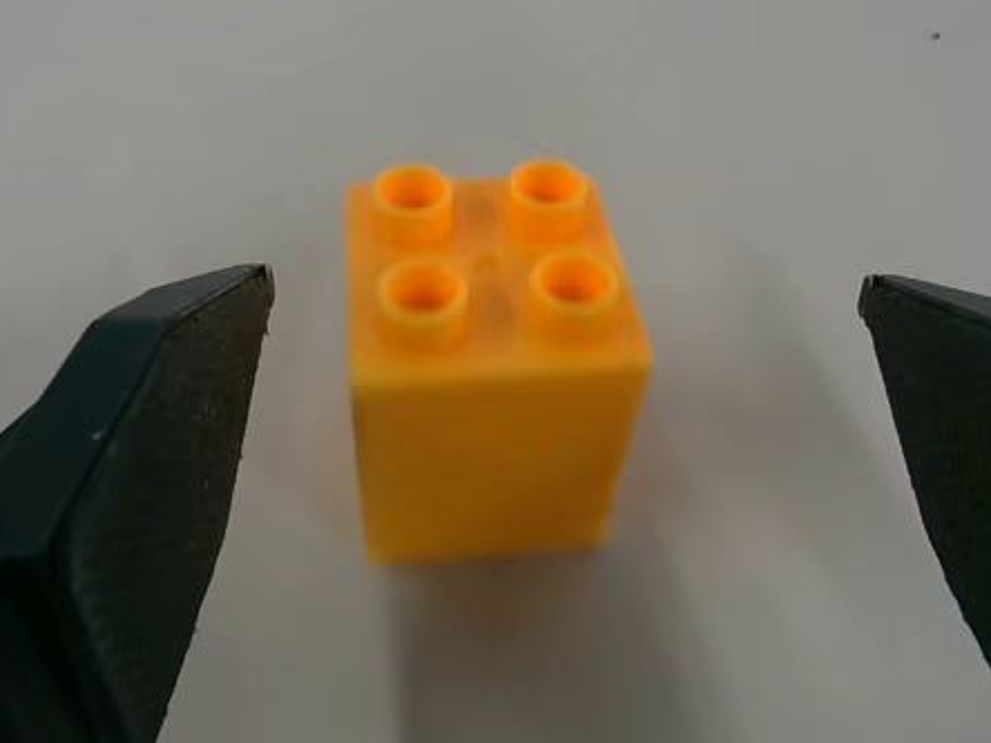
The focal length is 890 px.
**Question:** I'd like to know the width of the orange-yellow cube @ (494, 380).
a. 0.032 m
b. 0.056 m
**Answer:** a

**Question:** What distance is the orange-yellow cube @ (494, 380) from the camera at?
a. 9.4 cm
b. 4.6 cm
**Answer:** a

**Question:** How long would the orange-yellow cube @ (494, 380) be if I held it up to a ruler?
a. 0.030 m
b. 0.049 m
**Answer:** b

